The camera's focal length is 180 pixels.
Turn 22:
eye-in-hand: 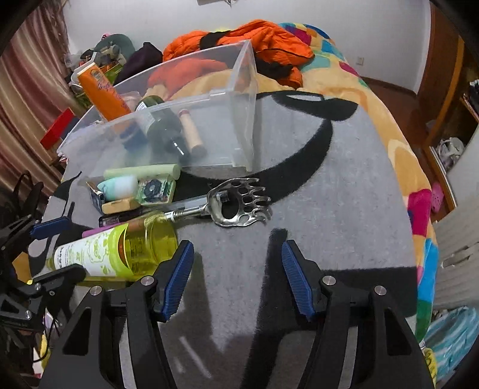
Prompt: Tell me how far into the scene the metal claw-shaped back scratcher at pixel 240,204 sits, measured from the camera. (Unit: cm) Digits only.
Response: 14.2

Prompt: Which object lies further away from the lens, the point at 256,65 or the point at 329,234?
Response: point at 256,65

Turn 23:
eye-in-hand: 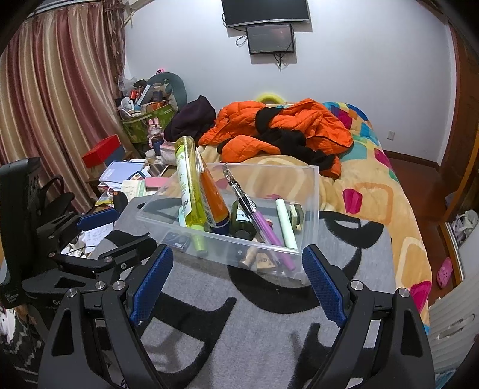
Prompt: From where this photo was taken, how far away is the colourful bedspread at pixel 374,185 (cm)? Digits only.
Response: 49.4

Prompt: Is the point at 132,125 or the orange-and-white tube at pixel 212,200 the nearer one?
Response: orange-and-white tube at pixel 212,200

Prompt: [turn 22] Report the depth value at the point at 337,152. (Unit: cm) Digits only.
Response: 14.4

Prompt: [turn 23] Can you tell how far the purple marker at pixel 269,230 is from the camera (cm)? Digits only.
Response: 24.8

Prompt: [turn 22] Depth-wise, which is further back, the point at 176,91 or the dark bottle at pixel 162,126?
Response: point at 176,91

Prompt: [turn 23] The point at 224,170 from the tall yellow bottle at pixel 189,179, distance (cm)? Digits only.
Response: 6.8

